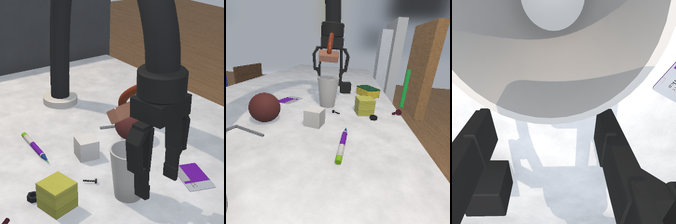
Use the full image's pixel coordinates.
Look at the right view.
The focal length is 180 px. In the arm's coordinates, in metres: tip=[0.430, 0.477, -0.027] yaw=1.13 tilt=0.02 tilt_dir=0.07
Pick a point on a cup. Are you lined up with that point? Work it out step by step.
Cup: pixel (556, 54)
Spot straight below the gripper: (548, 83)
Offset right in the image ≈ 0.009 m
Offset up in the image ≈ 0.041 m
Image right, in the arm's axes = (cos(yaw), sin(yaw)) = (cos(1.13), sin(1.13)) = (0.427, 0.904)
Image up, in the arm's axes = (-sin(yaw), cos(yaw)) = (-0.904, 0.427)
Move = offset right * image right + offset up * image up = 0.009 * (0.427, 0.904) + 0.041 * (-0.904, 0.427) = (-0.033, 0.026) m
Goal = tip + move = (0.430, 0.477) + (-0.033, 0.026) = (0.397, 0.503) m
Length of the move = sqrt((-0.033)^2 + 0.026^2) = 0.042 m
Lined up (within 0.02 m)? 0.042 >= 0.02, so no
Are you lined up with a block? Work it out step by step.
Block: pixel (492, 191)
Spot straight below the gripper: (548, 83)
Offset right in the image ≈ -0.060 m
Offset up in the image ≈ -0.100 m
Image right, in the arm's axes = (cos(yaw), sin(yaw)) = (cos(1.13), sin(1.13)) = (0.427, 0.904)
Image up, in the arm's axes = (-sin(yaw), cos(yaw)) = (-0.904, 0.427)
Move = offset right * image right + offset up * image up = -0.060 * (0.427, 0.904) + (-0.100) * (-0.904, 0.427) = (0.065, -0.097) m
Goal = tip + move = (0.430, 0.477) + (0.065, -0.097) = (0.495, 0.380) m
Length of the move = sqrt(0.065^2 + (-0.097)^2) = 0.117 m
Lined up (within 0.02 m)? 0.117 >= 0.02, so no
